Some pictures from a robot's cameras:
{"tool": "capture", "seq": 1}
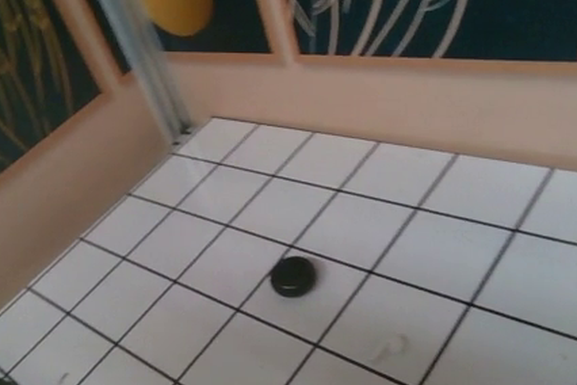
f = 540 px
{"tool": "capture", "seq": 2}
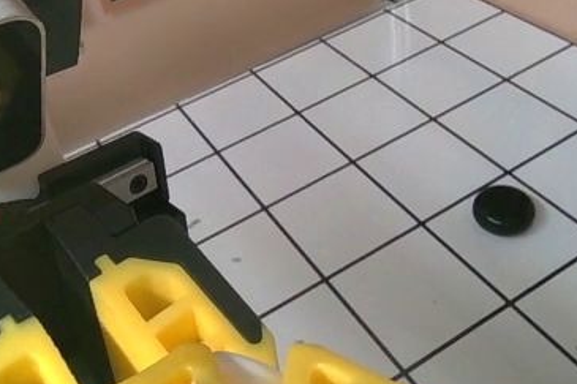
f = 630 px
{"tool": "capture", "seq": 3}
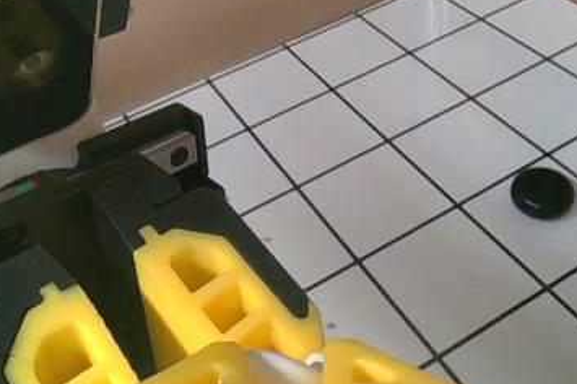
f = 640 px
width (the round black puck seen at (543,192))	2 inches.
